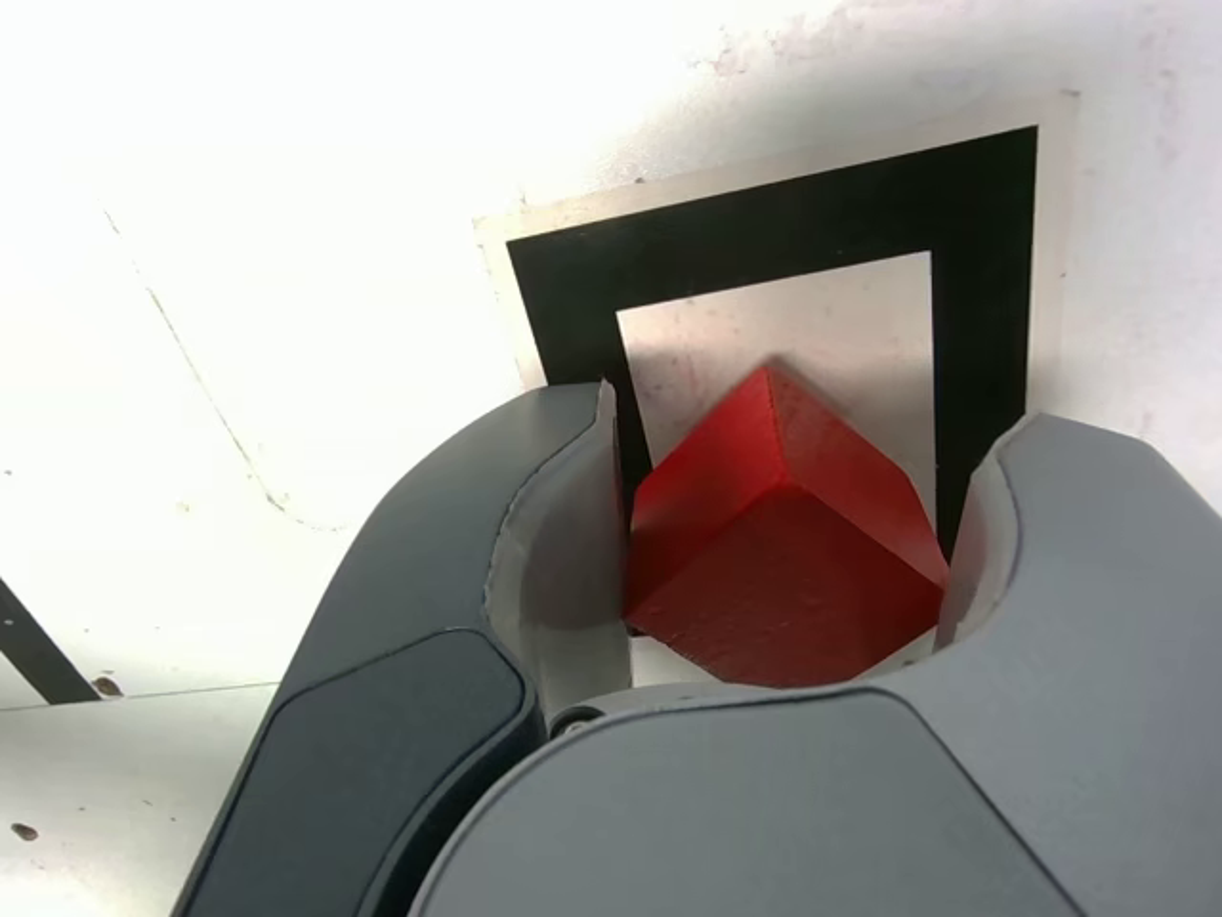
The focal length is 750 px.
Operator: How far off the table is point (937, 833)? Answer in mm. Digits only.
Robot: 114
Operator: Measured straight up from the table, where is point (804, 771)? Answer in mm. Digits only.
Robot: 109
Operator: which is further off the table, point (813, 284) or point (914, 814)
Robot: point (914, 814)
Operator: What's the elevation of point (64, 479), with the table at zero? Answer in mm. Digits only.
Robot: 0
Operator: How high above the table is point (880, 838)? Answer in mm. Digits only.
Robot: 114
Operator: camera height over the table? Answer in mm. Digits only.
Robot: 146
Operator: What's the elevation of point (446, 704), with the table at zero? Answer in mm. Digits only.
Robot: 100
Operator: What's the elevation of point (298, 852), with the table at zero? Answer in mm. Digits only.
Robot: 114
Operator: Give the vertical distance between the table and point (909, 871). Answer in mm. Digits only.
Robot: 116
